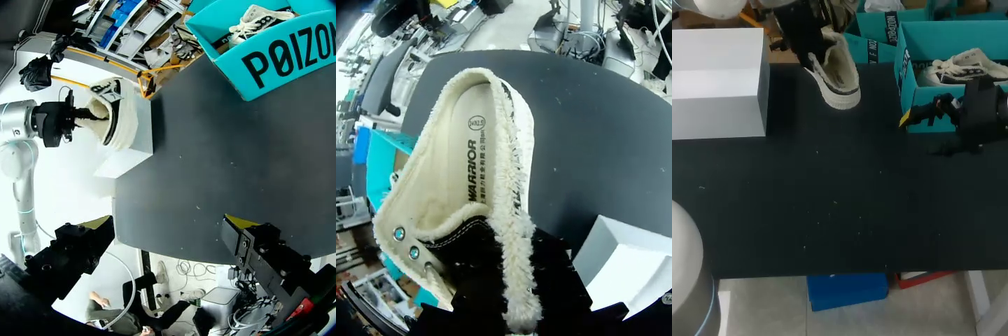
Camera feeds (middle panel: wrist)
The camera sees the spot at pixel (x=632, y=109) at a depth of 236 mm.
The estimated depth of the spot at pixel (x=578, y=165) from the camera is 295 mm.
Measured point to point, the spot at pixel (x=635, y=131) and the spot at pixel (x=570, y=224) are 280 mm apart.
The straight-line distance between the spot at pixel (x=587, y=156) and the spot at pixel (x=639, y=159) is 142 mm.
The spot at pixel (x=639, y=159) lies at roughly 235 mm from the camera.
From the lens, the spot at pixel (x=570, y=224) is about 302 mm away.
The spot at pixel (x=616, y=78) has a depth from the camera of 244 mm.
